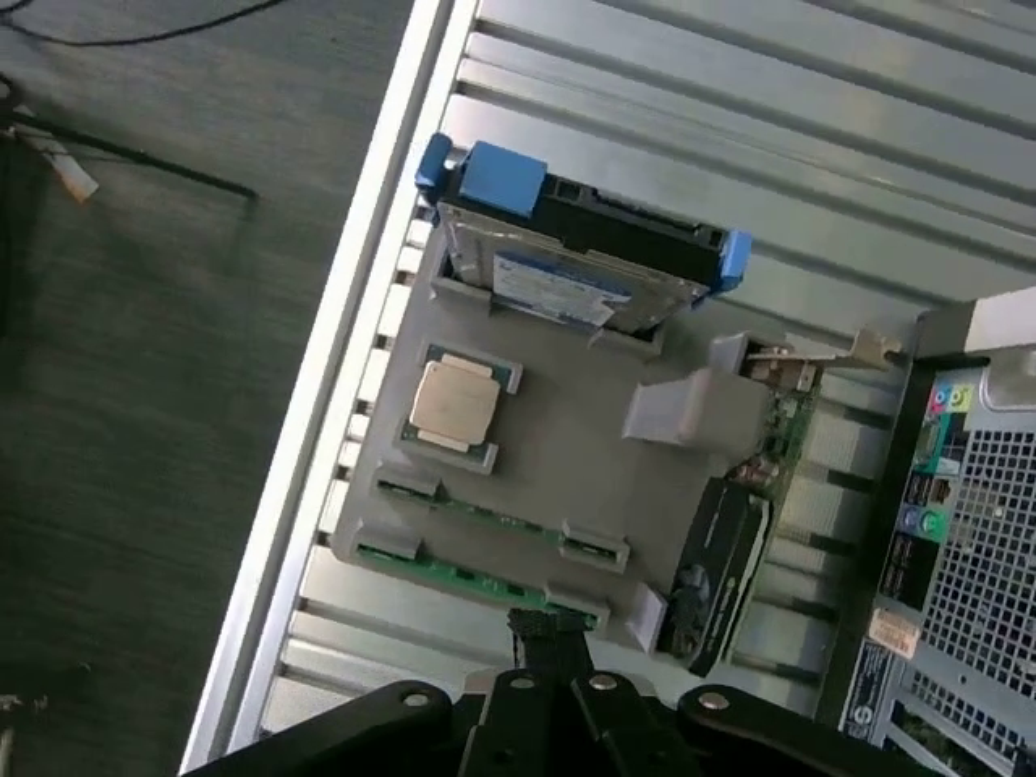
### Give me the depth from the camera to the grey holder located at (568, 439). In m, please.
0.367 metres.

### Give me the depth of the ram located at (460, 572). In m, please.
0.354 metres.

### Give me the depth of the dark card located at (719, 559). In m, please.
0.304 metres.

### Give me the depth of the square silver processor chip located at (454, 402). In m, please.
0.353 metres.

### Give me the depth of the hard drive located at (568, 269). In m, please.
0.249 metres.

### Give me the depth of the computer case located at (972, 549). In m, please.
0.304 metres.

